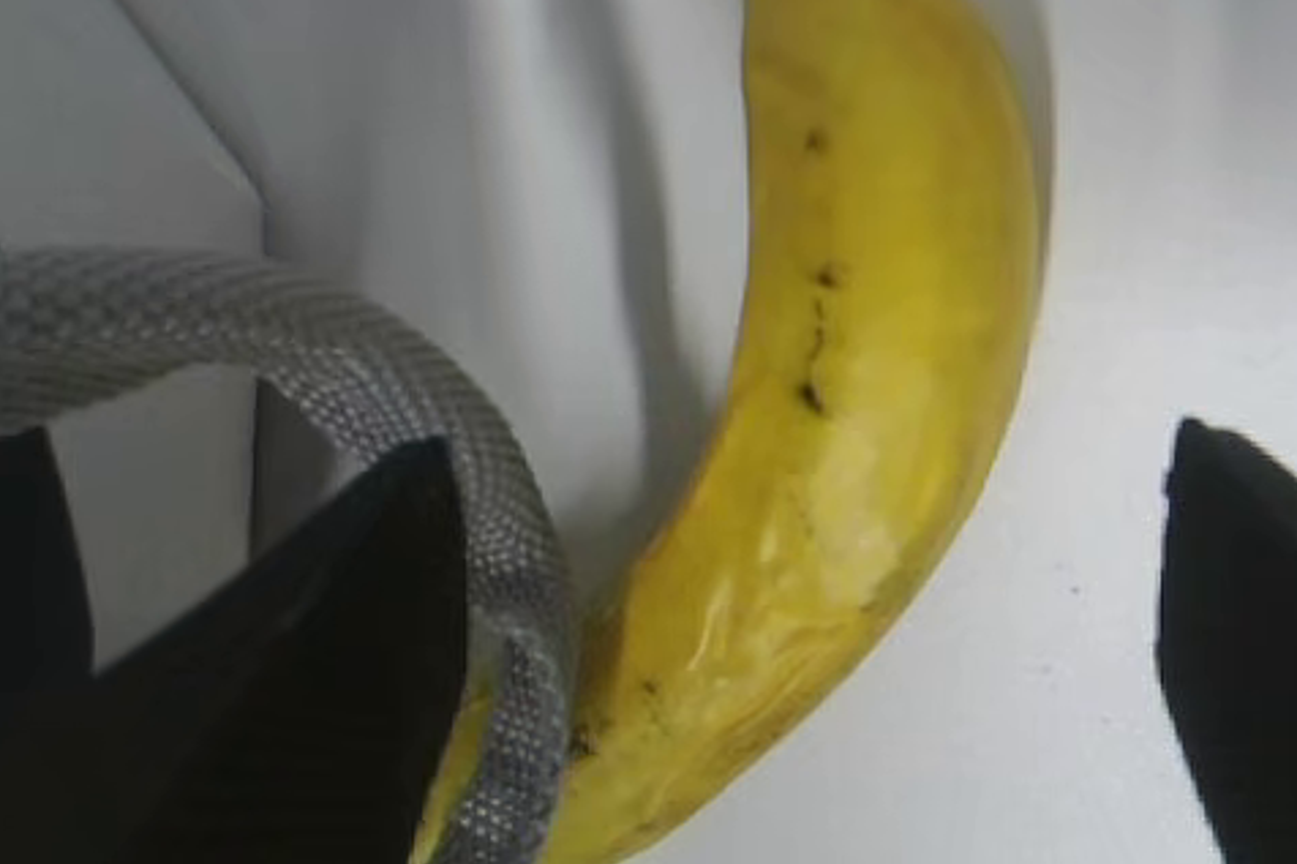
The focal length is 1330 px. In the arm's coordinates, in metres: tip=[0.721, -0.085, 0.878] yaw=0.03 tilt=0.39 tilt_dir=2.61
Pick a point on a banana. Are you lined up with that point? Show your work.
Banana: pixel (889, 298)
Spot straight below the gripper: (922, 379)
Error right in the image: about -0.005 m
Error up in the image: about 0.009 m
Image right, in the arm's axes = (cos(yaw), sin(yaw)) = (cos(0.03), sin(0.03)) = (1.000, 0.030)
Image up, in the arm's axes = (-sin(yaw), cos(yaw)) = (-0.030, 1.000)
Move = error right * image right + error up * image up = -0.005 * (1.000, 0.030) + 0.009 * (-0.030, 1.000) = (-0.005, 0.009) m
New position = tip + move = (0.721, -0.085) + (-0.005, 0.009) = (0.716, -0.076) m
Distance to move = sqrt((-0.005)^2 + 0.009^2) = 0.010 m
Lined up (within 0.02 m)? 0.010 < 0.02, so yes
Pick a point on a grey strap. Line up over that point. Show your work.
Grey strap: pixel (374, 391)
Spot straight below the gripper: (922, 379)
Error right in the image: about -0.054 m
Error up in the image: about 0.004 m
Image right, in the arm's axes = (cos(yaw), sin(yaw)) = (cos(0.03), sin(0.03)) = (1.000, 0.030)
Image up, in the arm's axes = (-sin(yaw), cos(yaw)) = (-0.030, 1.000)
Move = error right * image right + error up * image up = -0.054 * (1.000, 0.030) + 0.004 * (-0.030, 1.000) = (-0.054, 0.002) m
New position = tip + move = (0.721, -0.085) + (-0.054, 0.002) = (0.667, -0.083) m
Distance to move = sqrt((-0.054)^2 + 0.002^2) = 0.054 m
Lined up to begin with (within 0.02 m)? 0.054 >= 0.02, so no
